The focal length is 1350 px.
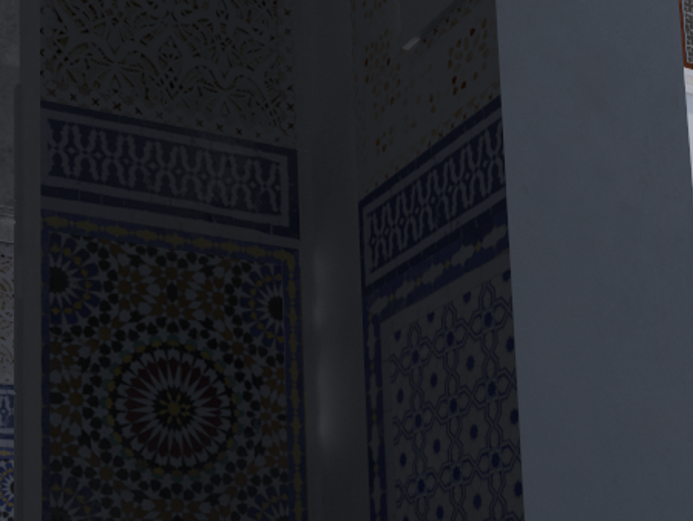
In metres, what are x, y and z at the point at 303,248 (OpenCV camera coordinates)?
(-0.04, -0.01, 1.46)

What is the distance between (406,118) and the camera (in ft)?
4.18

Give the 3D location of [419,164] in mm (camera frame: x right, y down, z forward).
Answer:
(66, -84, 1242)

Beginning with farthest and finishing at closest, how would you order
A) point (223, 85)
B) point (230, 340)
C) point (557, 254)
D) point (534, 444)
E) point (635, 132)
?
1. point (223, 85)
2. point (230, 340)
3. point (635, 132)
4. point (557, 254)
5. point (534, 444)

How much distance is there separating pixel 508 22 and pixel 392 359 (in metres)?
0.45

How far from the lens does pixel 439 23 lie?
1.24 meters

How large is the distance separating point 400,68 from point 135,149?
29 centimetres

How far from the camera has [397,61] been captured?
1305 millimetres

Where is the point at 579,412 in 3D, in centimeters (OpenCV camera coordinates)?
(14, 9, 80)

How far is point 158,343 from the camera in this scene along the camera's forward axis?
4.43 ft

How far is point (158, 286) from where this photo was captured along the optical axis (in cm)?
137

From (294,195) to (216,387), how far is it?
0.23 m

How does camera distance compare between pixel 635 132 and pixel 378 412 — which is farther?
pixel 378 412

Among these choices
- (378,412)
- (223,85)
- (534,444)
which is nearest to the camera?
(534,444)

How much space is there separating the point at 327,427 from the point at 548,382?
0.61 meters

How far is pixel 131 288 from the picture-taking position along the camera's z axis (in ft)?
4.45

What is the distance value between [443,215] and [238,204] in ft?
1.03

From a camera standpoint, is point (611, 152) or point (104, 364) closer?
point (611, 152)

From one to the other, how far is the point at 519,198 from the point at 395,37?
520 millimetres

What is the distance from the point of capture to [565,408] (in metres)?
0.79

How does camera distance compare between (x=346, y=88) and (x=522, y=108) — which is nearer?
(x=522, y=108)

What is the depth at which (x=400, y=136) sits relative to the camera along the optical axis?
4.20ft

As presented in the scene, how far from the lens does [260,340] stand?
55.1 inches
